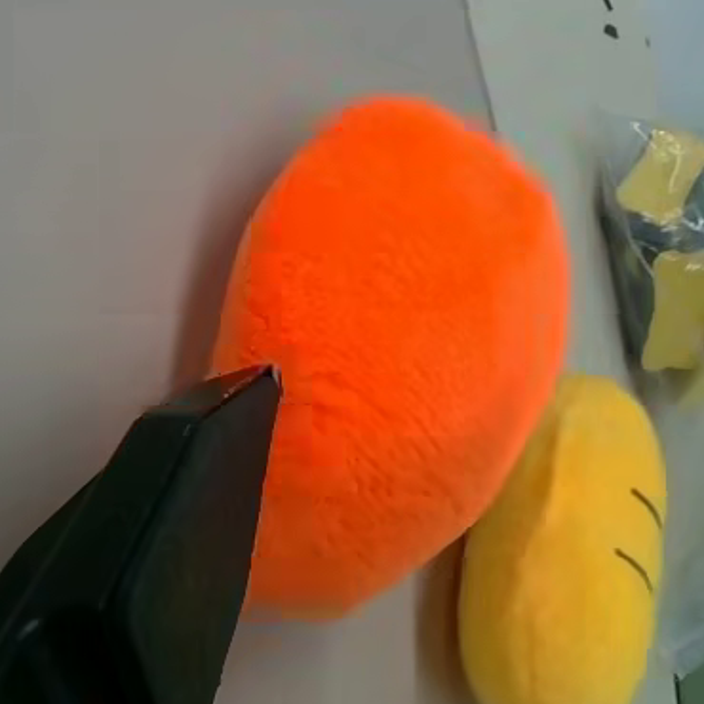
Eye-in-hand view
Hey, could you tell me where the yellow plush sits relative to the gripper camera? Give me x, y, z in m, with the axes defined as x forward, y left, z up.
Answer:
(0.181, -0.025, -0.055)
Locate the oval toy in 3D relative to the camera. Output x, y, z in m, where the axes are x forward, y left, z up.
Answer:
(0.121, 0.011, 0.000)
